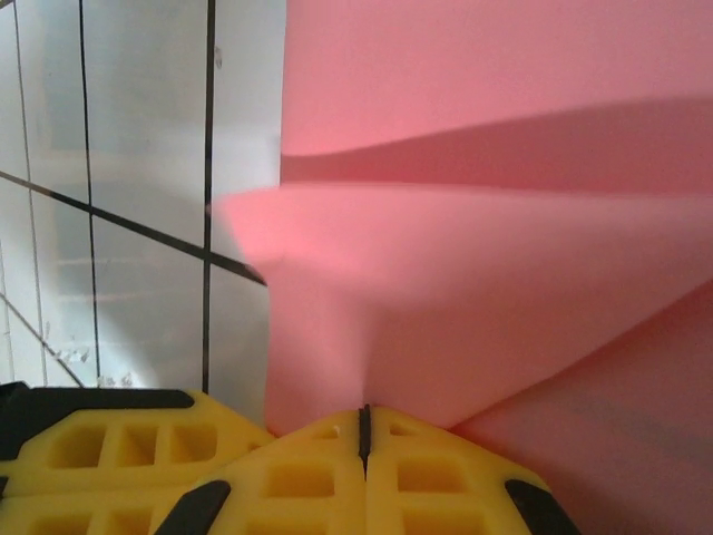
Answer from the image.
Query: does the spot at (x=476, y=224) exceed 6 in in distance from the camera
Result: nope
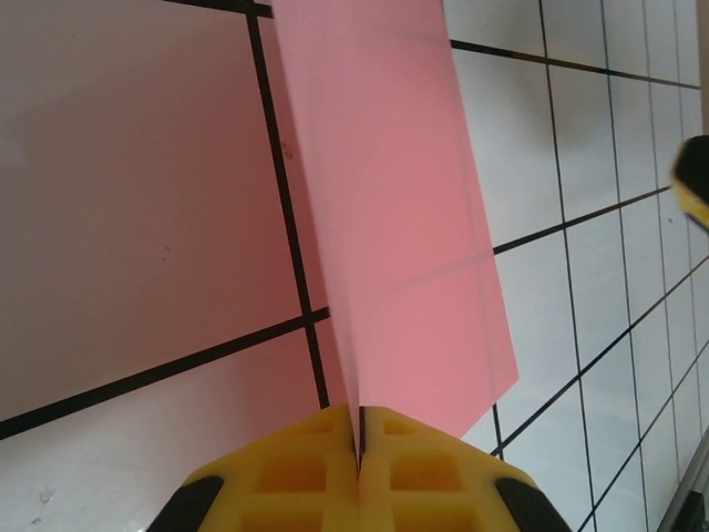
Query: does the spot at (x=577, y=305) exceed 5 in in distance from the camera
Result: yep
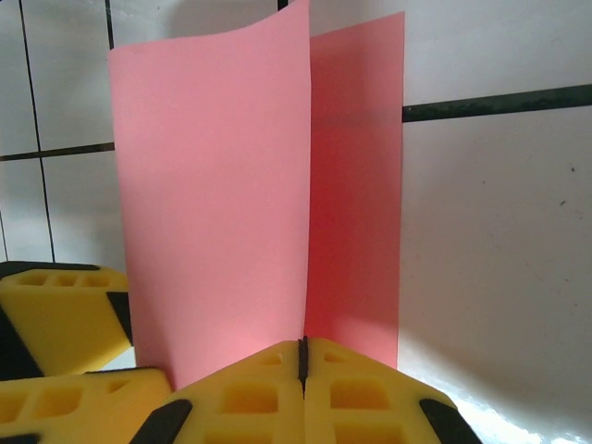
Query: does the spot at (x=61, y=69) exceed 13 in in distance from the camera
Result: nope
